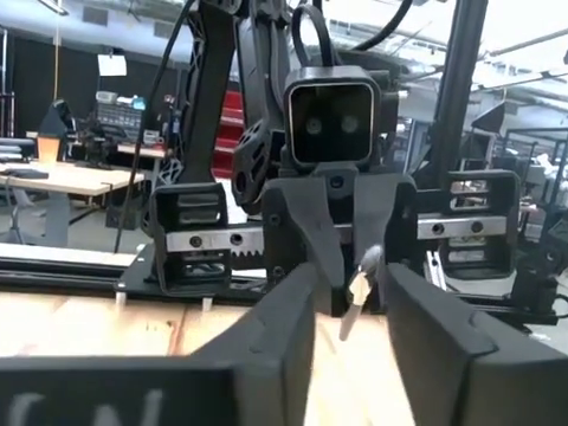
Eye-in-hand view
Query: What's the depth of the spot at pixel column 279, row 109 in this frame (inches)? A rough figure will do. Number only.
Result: 14
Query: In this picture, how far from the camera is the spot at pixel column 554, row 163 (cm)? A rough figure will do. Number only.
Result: 424
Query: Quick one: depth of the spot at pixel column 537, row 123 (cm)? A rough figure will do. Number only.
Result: 439
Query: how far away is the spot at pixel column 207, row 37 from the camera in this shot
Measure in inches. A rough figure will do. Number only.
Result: 17
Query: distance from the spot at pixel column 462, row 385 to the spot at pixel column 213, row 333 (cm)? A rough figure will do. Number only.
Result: 43
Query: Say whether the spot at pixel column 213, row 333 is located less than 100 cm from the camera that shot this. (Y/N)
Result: Y
